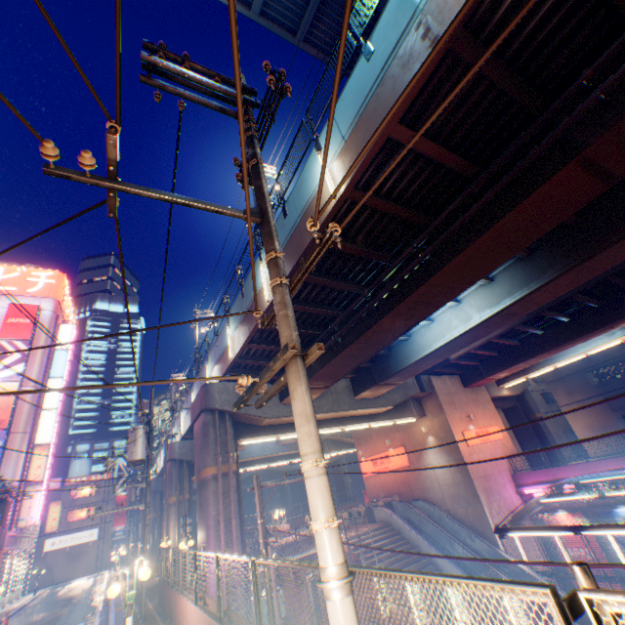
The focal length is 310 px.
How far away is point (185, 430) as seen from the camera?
25.8 meters

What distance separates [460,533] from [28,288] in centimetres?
4880

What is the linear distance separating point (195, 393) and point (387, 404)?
13.8 metres

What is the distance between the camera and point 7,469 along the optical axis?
27766 millimetres

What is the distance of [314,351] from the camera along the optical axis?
3.04 meters

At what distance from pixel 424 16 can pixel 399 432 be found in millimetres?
27331

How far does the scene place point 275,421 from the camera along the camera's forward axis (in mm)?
18516

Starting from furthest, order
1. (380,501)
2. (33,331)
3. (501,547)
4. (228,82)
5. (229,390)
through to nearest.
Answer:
(33,331) > (380,501) > (501,547) > (229,390) > (228,82)

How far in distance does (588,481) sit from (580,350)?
1364 cm

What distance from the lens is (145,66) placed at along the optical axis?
5.01m

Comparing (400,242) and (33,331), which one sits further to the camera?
(33,331)

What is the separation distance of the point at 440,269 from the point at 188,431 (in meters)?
24.1

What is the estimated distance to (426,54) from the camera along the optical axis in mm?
5879

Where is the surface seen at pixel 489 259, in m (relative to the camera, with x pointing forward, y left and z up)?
(9.45, -5.36, 1.61)

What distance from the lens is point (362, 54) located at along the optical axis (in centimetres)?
757

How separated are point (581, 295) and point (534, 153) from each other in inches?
625

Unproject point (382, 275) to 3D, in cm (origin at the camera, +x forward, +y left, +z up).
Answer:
(1101, -246, 129)

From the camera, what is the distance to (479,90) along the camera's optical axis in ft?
21.8

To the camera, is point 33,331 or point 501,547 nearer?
point 501,547

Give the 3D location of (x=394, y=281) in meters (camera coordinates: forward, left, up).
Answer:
(10.48, -2.74, 1.03)

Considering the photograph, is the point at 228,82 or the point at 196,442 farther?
the point at 196,442

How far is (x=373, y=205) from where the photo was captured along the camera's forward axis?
28.0 ft

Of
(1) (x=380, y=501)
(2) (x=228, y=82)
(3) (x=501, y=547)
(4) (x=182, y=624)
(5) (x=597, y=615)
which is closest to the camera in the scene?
(5) (x=597, y=615)
